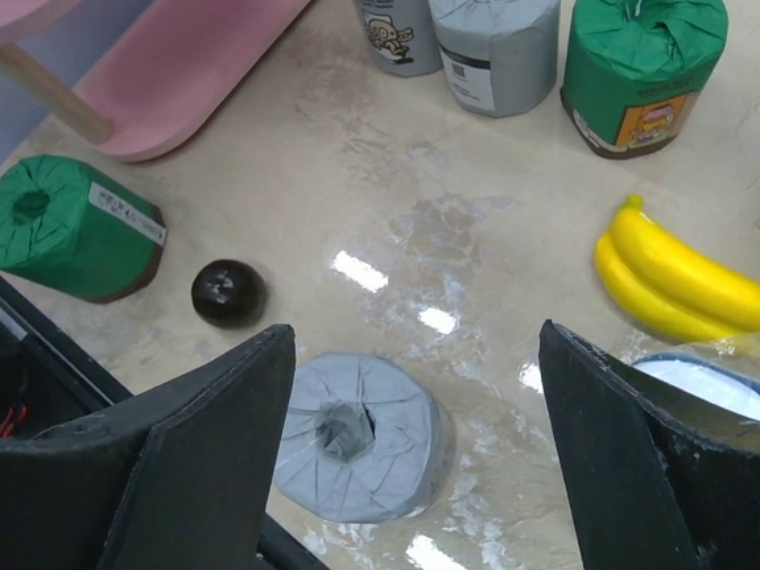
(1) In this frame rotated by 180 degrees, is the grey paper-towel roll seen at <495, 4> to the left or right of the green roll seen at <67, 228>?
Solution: left
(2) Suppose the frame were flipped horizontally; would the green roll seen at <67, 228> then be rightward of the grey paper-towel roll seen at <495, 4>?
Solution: yes
